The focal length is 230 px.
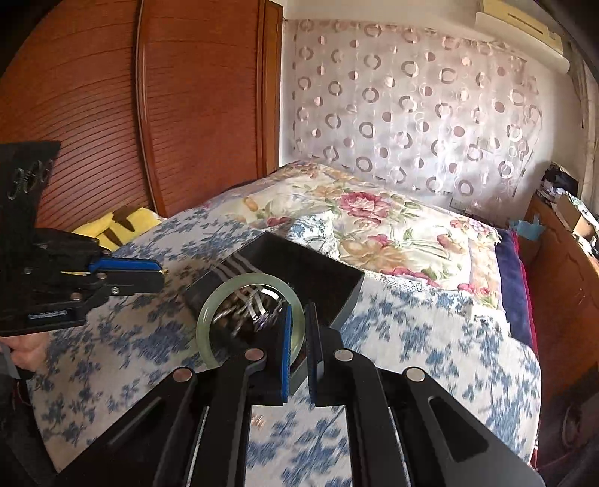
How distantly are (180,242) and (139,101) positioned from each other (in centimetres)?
70.3

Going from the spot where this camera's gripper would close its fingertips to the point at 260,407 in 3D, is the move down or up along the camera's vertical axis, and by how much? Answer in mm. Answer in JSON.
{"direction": "down", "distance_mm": 98}

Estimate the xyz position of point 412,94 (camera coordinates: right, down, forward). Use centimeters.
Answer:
(91.2, -126.2, 135.9)

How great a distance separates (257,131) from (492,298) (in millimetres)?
1418

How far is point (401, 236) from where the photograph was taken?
895 millimetres

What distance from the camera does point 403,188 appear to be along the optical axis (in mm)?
1849

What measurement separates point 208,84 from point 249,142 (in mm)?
449

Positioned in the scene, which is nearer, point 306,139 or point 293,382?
point 293,382

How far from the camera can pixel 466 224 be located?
99.0 centimetres

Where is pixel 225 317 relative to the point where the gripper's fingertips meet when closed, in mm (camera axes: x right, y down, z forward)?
(-77, 31, 97)

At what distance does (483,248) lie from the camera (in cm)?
84.4

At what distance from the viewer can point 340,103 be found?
171.5 centimetres

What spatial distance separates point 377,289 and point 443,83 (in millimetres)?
1922

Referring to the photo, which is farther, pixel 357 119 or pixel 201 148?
pixel 357 119

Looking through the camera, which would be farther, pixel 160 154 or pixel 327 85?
pixel 327 85

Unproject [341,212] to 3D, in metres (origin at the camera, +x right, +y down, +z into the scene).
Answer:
(0.196, -0.181, 1.028)

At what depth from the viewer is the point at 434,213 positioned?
1071 millimetres

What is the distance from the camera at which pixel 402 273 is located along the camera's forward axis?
70.3cm

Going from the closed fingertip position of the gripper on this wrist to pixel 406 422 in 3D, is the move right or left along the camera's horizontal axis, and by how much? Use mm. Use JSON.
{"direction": "right", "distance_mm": 34}

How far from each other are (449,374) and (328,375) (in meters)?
0.20

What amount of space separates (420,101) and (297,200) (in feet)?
4.56

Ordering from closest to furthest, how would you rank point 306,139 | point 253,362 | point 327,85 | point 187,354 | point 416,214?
point 253,362 < point 187,354 < point 416,214 < point 327,85 < point 306,139

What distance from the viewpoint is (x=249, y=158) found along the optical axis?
1.25 m

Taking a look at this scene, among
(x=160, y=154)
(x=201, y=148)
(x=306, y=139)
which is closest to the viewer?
(x=160, y=154)

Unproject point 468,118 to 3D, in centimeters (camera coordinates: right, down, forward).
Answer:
(133.3, -104.6, 120.0)

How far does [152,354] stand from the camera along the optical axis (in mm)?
195

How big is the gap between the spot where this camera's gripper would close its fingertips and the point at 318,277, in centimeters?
12.2
